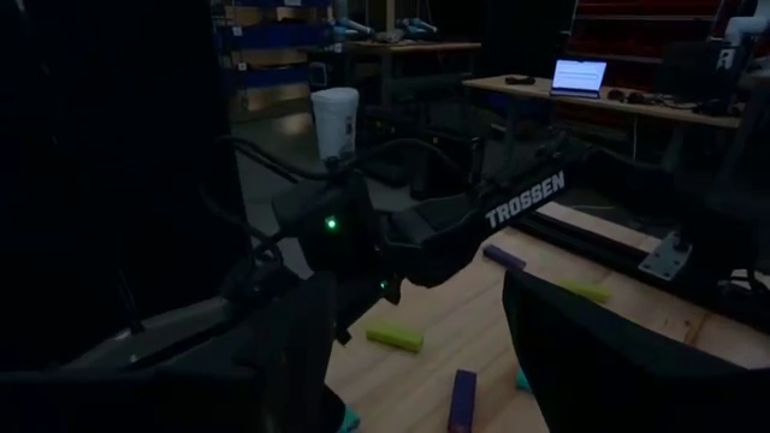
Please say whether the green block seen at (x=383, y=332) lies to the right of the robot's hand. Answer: no
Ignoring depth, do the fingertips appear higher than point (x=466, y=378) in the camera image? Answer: Yes.
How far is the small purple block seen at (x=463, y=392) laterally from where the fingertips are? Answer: 7.6 centimetres right to line up with the small purple block seen at (x=463, y=392).
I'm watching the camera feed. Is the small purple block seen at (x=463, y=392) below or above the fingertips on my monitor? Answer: The small purple block seen at (x=463, y=392) appears below the fingertips in the photo.
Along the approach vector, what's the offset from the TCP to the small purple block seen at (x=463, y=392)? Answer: 25.3 centimetres.
